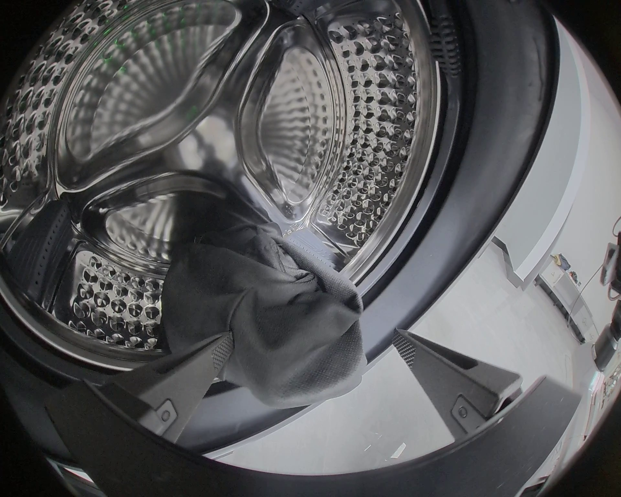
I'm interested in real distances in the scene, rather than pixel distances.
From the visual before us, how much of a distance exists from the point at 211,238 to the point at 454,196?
0.842 ft

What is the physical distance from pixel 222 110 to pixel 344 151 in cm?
23.8

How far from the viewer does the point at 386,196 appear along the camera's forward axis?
0.27 metres

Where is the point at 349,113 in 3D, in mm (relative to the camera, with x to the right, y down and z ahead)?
(74, -255, 260)

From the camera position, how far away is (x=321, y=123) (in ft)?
1.01

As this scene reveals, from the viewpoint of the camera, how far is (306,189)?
37.1 cm

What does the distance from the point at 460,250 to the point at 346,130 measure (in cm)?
29.5

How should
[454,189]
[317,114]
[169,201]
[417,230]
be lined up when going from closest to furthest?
[454,189] < [417,230] < [169,201] < [317,114]

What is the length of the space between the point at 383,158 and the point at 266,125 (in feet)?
0.65

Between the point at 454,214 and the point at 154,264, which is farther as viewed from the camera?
the point at 154,264

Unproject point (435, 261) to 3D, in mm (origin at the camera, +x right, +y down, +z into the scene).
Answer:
(115, 12, 132)

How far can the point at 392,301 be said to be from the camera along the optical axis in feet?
0.53

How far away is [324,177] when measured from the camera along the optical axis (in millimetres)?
363

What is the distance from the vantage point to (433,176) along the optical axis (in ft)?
0.38

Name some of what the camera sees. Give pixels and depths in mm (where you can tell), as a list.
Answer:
- dark garment (285, 324)
- steel drum (363, 161): 284 mm

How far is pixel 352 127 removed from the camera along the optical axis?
0.27m

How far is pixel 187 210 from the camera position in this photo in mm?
225

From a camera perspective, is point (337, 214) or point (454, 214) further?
point (337, 214)
